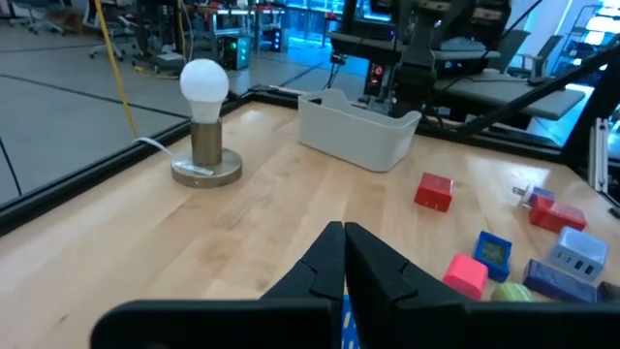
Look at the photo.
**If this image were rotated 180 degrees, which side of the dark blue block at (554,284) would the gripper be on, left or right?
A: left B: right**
B: right

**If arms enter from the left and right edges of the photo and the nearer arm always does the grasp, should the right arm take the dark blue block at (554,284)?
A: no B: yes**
B: yes

